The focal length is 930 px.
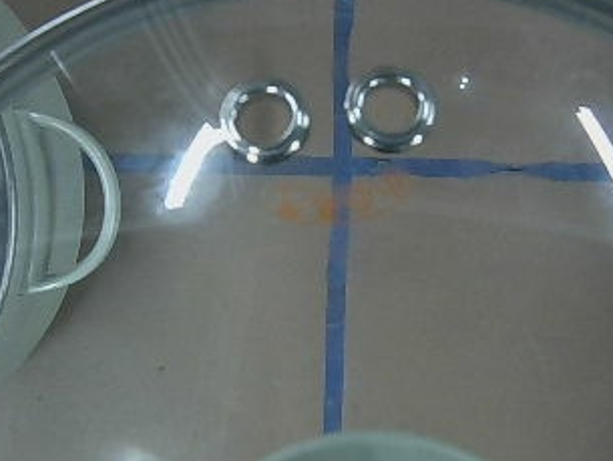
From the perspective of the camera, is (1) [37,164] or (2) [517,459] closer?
(1) [37,164]

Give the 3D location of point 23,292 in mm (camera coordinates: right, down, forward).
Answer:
(-113, 25, 370)

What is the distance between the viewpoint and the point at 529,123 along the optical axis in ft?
1.412

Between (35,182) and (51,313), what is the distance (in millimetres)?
93

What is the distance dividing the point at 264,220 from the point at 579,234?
16.5cm

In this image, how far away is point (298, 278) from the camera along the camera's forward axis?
0.492m

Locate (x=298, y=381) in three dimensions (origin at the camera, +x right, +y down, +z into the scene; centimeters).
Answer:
(-0.4, 8.1, 49.7)

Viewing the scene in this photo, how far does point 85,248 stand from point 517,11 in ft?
0.845

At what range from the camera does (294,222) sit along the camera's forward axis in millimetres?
488

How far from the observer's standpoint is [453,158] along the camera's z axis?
1.485 feet

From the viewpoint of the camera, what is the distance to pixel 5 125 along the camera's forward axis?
353 millimetres

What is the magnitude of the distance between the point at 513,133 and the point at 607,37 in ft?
0.801

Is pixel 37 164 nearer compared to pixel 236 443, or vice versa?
pixel 37 164

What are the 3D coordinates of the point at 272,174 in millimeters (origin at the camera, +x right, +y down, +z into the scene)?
(-17, -29, 477)

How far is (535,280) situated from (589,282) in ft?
0.094

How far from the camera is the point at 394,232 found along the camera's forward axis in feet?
1.607

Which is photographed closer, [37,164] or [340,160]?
[37,164]

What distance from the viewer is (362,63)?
409mm

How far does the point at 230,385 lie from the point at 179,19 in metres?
0.328

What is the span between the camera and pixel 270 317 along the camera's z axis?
0.494m

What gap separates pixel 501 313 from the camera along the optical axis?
0.497m
